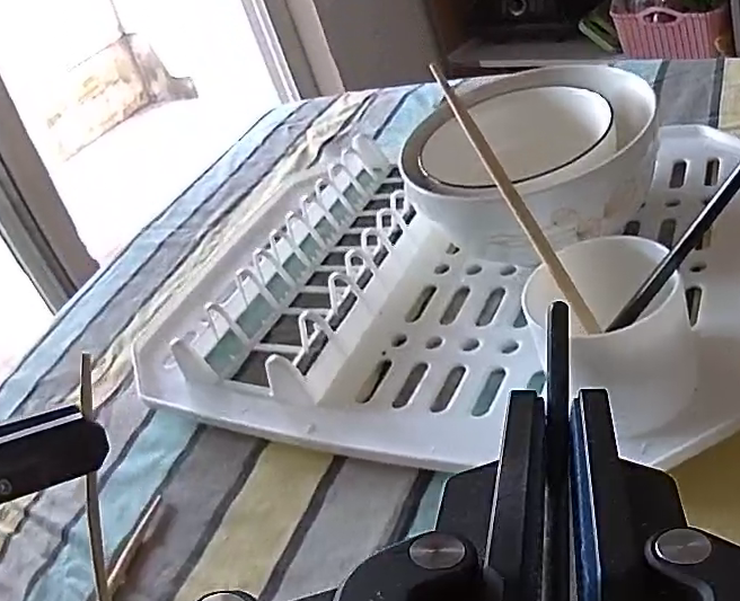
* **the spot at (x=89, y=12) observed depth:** 2.945 m.
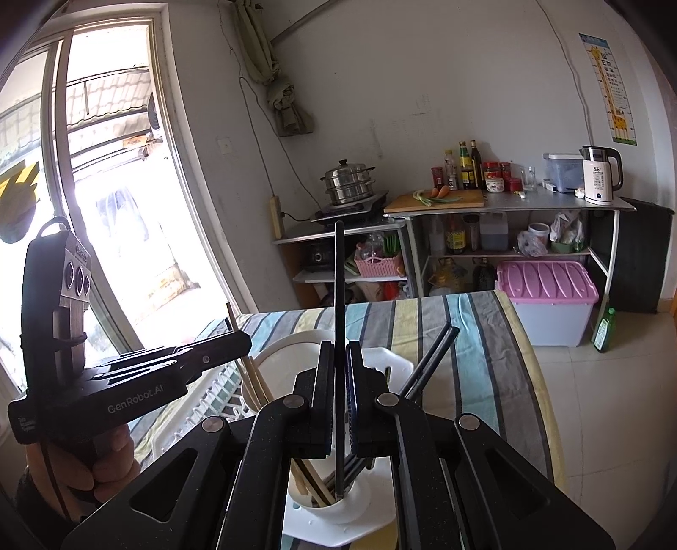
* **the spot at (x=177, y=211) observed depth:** 2.483 m.
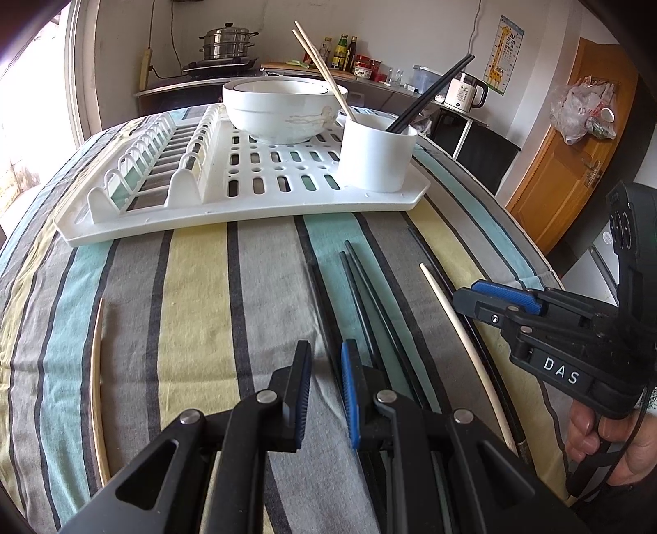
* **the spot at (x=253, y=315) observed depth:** 0.138 m.
